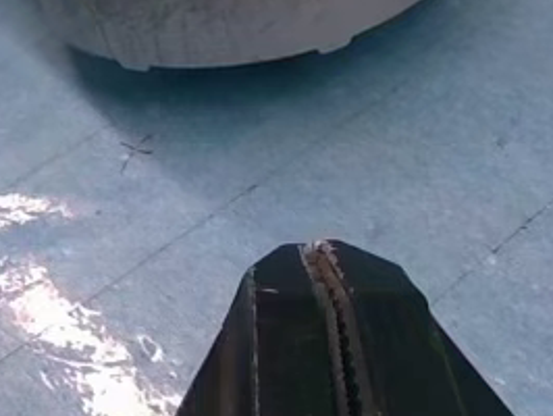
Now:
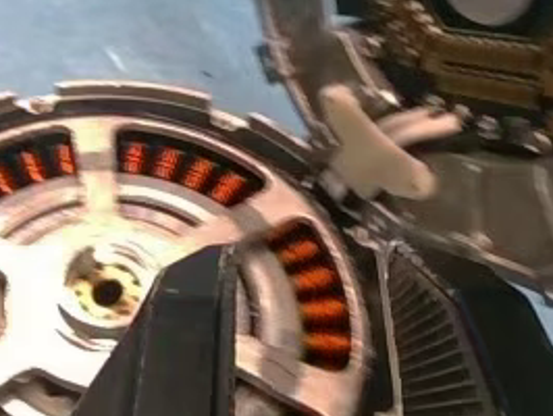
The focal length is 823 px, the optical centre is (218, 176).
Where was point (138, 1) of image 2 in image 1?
out of view
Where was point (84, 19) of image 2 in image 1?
out of view
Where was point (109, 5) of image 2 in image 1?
out of view
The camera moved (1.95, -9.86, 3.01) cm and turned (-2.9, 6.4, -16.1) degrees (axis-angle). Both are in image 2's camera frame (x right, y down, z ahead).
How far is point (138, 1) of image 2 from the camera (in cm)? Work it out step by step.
In image 1: out of view, so can't triangulate
Depth by eye ≈ 24.2 cm
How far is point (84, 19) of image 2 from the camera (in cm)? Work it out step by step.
In image 1: out of view, so can't triangulate
Depth by eye ≈ 23.3 cm
